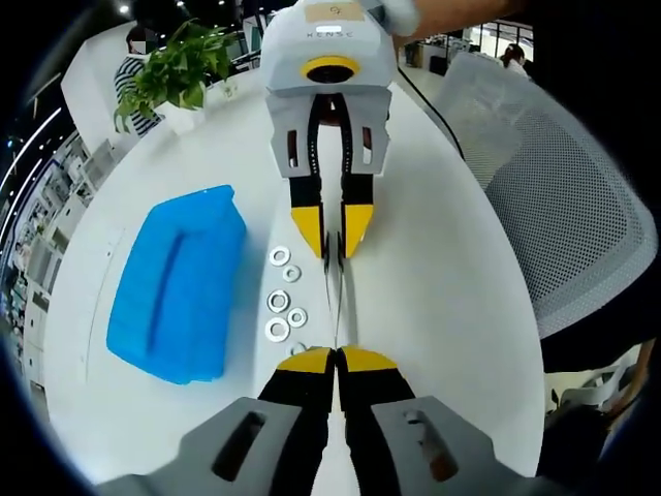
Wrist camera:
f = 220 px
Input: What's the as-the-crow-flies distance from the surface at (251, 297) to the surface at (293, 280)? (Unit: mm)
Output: approximately 40 mm
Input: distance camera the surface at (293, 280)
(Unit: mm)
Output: approximately 178 mm
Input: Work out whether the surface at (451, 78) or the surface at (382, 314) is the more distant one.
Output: the surface at (451, 78)
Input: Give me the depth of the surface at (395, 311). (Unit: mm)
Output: approximately 154 mm
